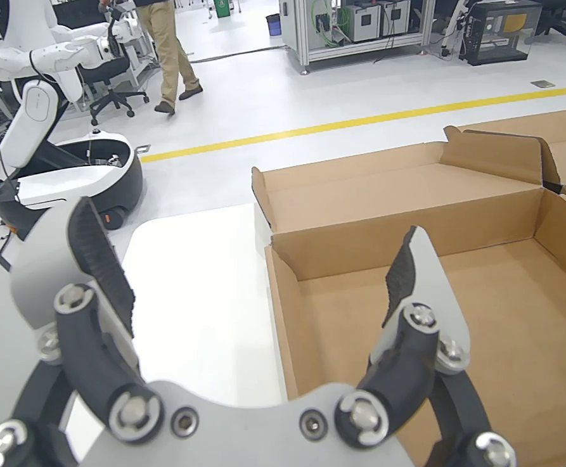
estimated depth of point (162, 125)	233 cm
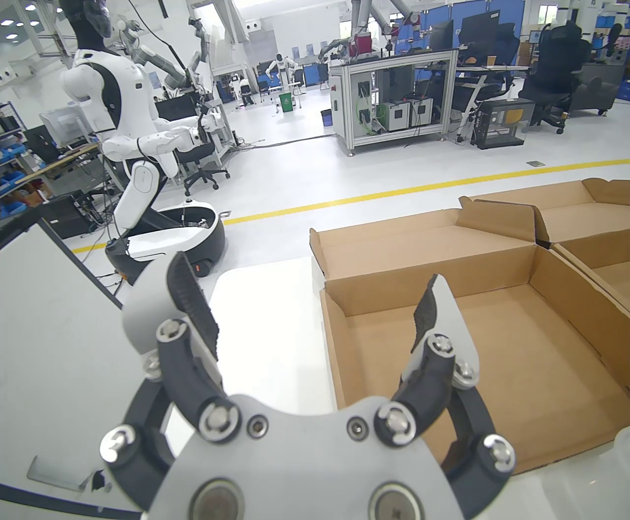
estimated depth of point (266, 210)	214 cm
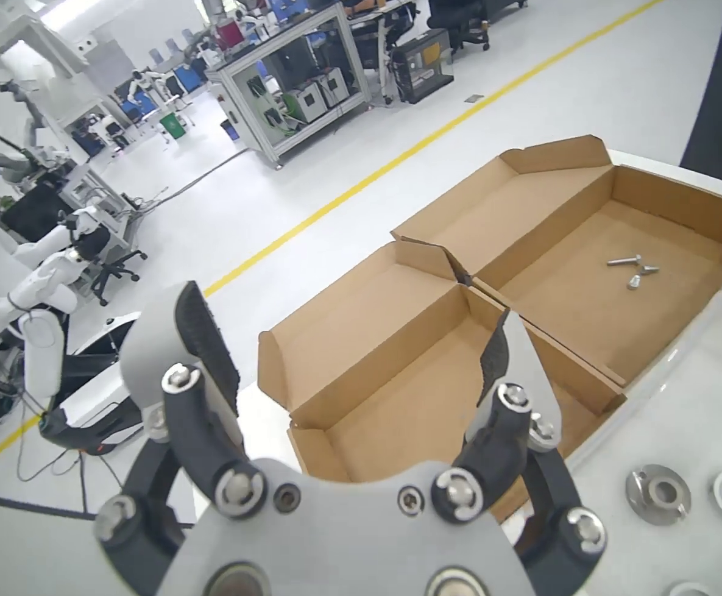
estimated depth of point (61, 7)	369 cm
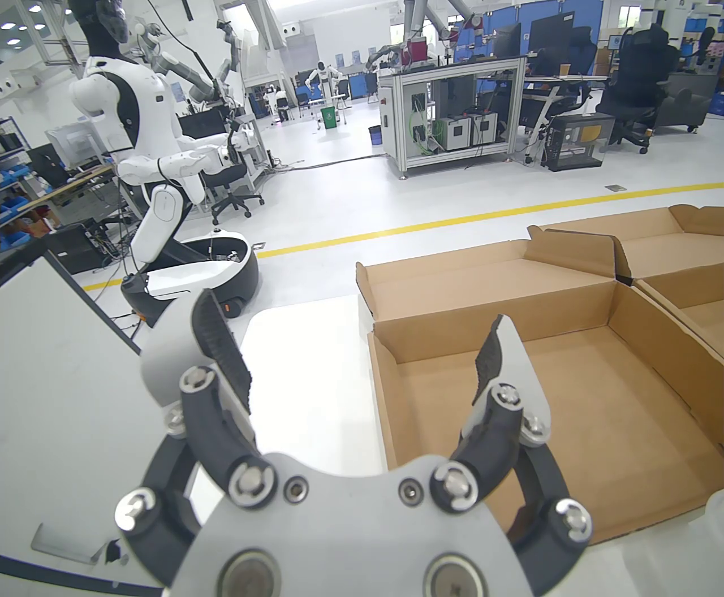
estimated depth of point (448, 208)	214 cm
